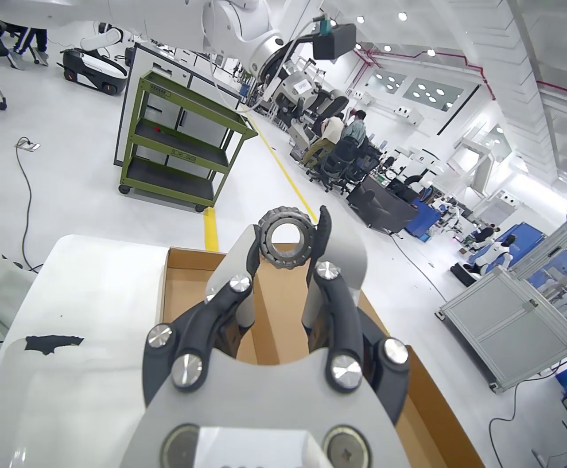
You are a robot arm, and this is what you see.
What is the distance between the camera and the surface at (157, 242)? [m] About 1.263 meters from the camera.
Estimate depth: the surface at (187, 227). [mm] About 1465 millimeters.
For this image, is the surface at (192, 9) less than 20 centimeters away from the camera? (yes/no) no
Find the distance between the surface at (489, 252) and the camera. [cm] 336.4 centimeters from the camera.
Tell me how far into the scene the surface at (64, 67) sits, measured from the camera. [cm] It's 202.6 centimeters away.
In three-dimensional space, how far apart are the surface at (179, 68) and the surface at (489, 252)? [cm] Roughly 492.3 centimeters in a straight line.
